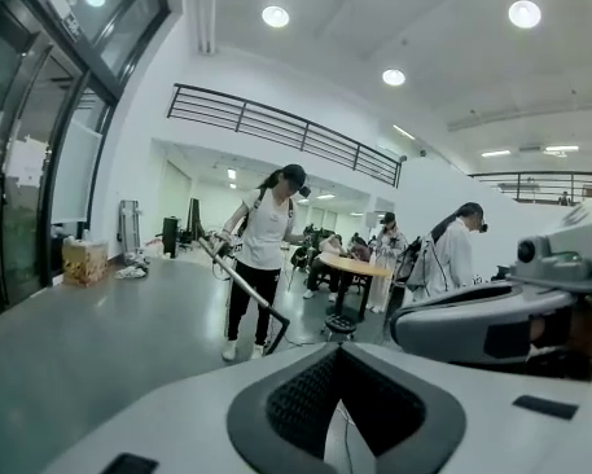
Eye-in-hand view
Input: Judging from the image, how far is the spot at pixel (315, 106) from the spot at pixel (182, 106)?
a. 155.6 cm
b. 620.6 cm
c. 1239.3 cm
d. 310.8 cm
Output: d
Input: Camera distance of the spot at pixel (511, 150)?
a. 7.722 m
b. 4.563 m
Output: b
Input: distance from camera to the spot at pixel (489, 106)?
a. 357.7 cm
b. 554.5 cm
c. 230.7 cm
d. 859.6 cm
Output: a
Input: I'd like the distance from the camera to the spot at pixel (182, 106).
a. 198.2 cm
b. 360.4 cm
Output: b
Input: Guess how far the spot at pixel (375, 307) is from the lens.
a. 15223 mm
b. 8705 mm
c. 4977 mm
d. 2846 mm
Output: d
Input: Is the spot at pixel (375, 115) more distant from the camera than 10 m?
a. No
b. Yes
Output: a
